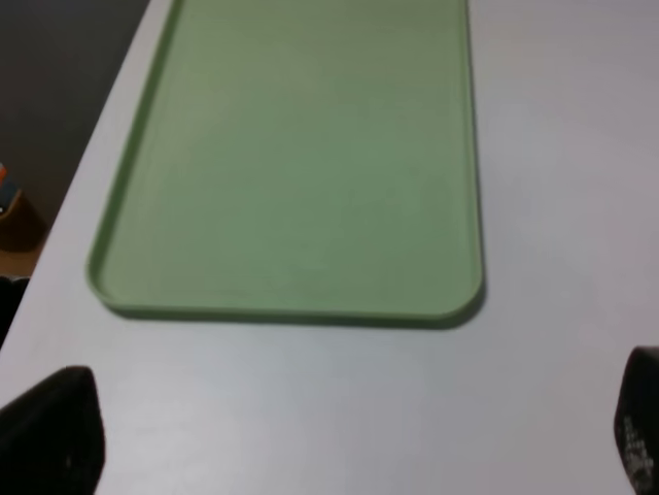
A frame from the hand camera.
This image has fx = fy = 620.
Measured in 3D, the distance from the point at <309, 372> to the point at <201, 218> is fourteen centimetres.
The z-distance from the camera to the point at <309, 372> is thirty-nine centimetres.
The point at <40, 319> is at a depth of forty-two centimetres.
